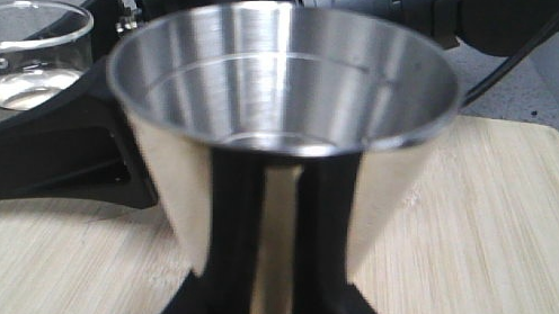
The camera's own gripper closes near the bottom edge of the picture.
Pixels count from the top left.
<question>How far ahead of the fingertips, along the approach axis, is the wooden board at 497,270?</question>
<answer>Approx. 8.2 cm.</answer>
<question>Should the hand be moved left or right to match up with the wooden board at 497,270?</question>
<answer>Right, judging by the image.</answer>
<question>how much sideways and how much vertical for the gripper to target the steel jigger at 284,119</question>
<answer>Move 0.3 cm right and 4.1 cm up to align with the steel jigger at 284,119.</answer>
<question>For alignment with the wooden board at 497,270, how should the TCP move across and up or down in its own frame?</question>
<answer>The in-plane displacement from the gripper axis to the wooden board at 497,270 amounts to 8.8 cm right and 4.8 cm down.</answer>
